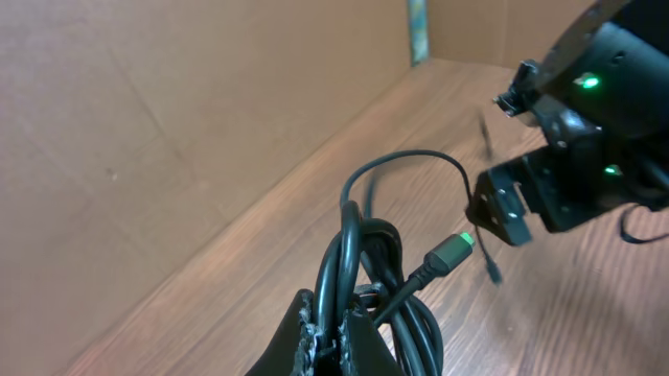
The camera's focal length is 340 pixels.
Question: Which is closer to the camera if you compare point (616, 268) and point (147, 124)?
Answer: point (616, 268)

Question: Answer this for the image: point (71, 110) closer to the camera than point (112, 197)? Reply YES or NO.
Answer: YES.

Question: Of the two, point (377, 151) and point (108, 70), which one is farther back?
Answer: point (377, 151)

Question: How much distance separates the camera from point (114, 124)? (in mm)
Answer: 491

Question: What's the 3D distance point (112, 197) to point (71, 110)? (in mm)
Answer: 141

